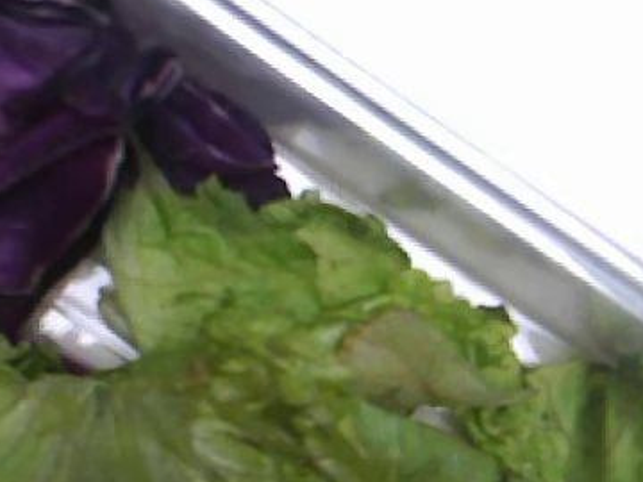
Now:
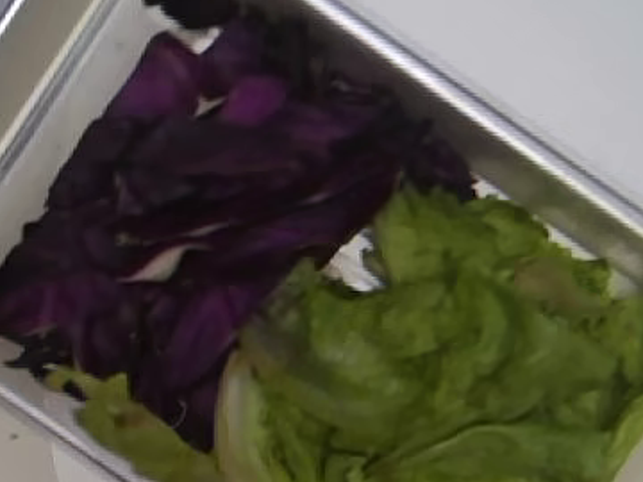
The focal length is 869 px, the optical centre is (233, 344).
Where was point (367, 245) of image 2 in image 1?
[106, 281]
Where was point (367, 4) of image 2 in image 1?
out of view
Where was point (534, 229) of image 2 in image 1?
[385, 251]
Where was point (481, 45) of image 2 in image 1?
out of view
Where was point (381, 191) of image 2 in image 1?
[86, 192]
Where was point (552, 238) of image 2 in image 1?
[417, 264]
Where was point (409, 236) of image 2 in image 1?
[165, 268]
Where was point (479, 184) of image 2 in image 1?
[286, 170]
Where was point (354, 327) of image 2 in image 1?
[63, 439]
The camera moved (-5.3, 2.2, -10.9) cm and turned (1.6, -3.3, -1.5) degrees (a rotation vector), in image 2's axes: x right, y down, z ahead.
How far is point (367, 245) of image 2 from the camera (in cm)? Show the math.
Match in image 1: (106, 281)
Lens distortion: small
With the camera's turn undone = (106, 281) rotated by (-1.6, 3.3, 1.5) degrees = (158, 303)
Disparity in x = 158 - 367 = -209 px
Pixels from centre = 158 - 233 = -75 px
Depth = (focal length · move right - pixels from centre · move ahead) / disparity = (869 · (-5.3) - (-75) · (-10.9)) / (-209) = (-4605.7 - 817.5) / (-209) = -5423.2 / (-209) = 25.9 cm
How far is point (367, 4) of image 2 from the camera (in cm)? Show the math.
Match in image 1: out of view, so can't triangulate
Estimated depth ≈ 25.7 cm
